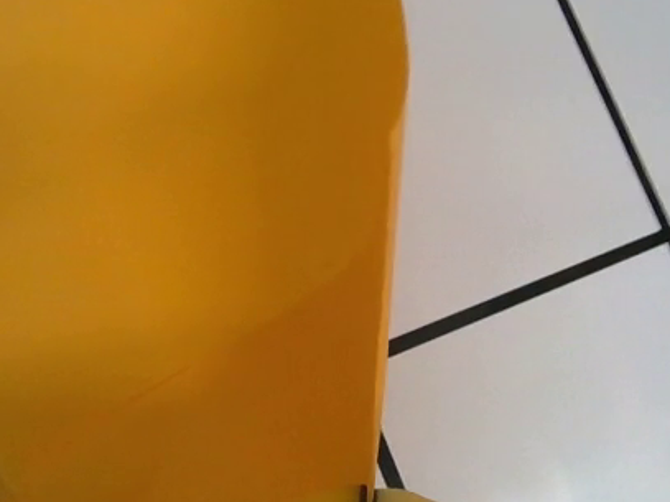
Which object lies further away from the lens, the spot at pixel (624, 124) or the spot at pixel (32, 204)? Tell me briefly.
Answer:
The spot at pixel (624, 124), by depth.
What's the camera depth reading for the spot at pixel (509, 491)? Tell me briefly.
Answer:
Estimated at 0.153 meters.
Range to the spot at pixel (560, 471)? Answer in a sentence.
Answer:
It's 0.157 meters away.
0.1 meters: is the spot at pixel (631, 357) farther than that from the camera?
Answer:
Yes.
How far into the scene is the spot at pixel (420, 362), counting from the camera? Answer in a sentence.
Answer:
It's 0.157 meters away.
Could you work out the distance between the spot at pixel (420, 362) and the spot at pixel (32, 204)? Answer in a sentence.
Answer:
It's about 0.094 meters.
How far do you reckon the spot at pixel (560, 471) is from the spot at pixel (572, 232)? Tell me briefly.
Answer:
roughly 0.062 meters
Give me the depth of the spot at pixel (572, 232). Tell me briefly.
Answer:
About 0.173 meters.
